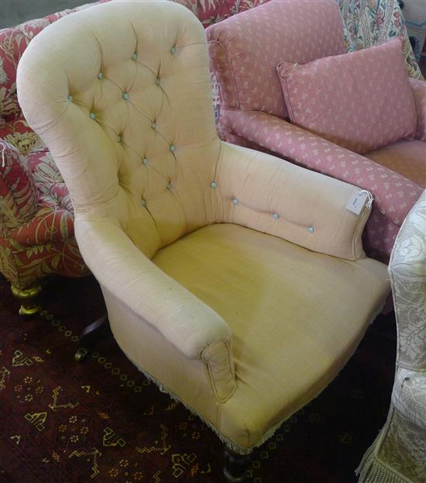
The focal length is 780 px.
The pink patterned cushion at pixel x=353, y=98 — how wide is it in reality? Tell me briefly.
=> Close to 0.4 m.
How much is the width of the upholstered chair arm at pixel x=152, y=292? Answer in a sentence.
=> I'd put it at 0.1 m.
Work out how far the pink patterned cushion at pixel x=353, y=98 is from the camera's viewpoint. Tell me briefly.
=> About 2.5 m.
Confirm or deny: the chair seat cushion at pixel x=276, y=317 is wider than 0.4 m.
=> Yes.
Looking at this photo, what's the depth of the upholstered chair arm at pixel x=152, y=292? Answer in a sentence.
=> It's roughly 1.8 m from the lens.
